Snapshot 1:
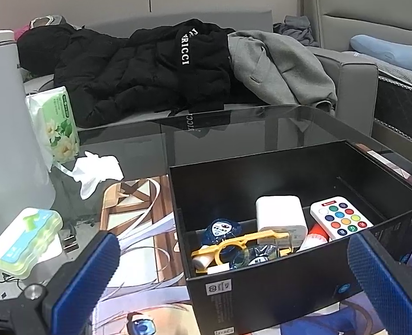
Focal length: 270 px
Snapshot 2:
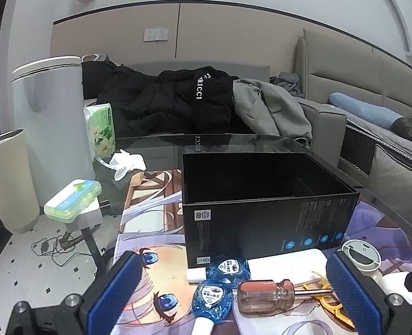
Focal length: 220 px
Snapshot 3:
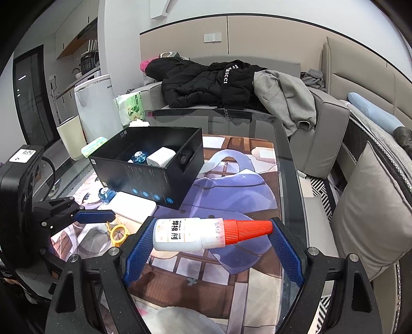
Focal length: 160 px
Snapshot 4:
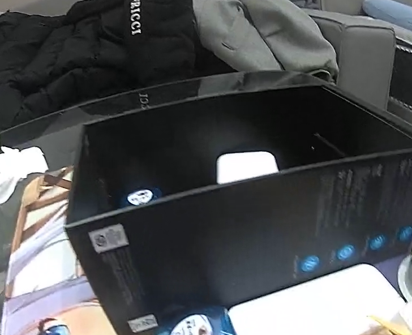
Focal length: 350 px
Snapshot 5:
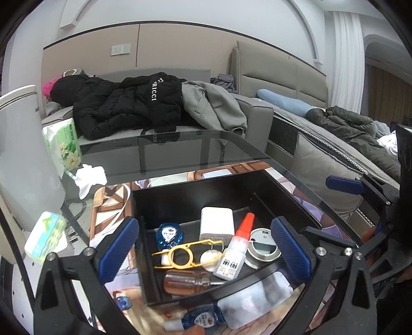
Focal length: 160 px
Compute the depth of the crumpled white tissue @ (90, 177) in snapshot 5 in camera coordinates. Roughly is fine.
Approximately 0.26 m.
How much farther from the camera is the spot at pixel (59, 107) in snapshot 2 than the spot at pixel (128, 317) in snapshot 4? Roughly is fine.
0.12 m.
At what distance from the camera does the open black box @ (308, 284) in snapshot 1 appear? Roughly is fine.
Approximately 0.14 m.
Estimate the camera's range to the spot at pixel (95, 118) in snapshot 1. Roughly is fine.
Approximately 0.79 m.
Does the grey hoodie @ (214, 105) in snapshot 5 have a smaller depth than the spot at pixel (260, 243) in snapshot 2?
Nope.
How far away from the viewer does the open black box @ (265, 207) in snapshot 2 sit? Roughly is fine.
Approximately 0.17 m.
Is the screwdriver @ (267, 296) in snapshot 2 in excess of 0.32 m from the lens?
Nope.
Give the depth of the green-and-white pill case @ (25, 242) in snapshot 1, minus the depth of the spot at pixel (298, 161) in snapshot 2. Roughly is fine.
-0.10 m.
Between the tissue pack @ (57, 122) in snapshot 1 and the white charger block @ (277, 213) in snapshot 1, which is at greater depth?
The tissue pack.
